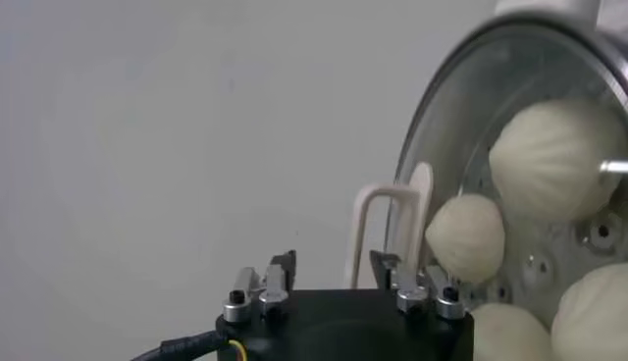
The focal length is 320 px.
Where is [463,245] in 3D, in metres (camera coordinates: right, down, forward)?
(0.121, 0.051, 0.265)

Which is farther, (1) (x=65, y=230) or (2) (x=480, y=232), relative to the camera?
(1) (x=65, y=230)

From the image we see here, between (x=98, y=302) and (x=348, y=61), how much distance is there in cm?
58.9

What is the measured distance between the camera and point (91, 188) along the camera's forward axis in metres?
0.544

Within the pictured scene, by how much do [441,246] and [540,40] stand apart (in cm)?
16.9

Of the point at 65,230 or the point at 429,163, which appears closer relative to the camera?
the point at 429,163

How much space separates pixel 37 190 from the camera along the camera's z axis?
549 mm

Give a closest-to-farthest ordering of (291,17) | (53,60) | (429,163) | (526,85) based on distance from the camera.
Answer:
(526,85) < (429,163) < (291,17) < (53,60)

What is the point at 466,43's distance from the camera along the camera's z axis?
237 mm

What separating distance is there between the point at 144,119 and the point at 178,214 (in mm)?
166

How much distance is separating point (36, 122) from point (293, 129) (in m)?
0.438

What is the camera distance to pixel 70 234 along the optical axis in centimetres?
55.3

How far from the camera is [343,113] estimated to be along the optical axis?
0.506 meters

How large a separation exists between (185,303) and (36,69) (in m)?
0.463

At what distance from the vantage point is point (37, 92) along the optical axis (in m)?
0.533

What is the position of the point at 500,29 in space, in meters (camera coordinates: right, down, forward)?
(0.125, -0.104, 0.217)

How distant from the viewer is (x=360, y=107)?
50.6 centimetres

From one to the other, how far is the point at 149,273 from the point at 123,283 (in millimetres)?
52

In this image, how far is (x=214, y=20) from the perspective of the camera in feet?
1.658

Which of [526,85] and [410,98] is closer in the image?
[526,85]

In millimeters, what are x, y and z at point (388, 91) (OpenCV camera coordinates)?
(111, -143, 502)

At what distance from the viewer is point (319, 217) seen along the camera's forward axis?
52.8 cm

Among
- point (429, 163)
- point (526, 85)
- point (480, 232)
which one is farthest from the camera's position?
point (429, 163)
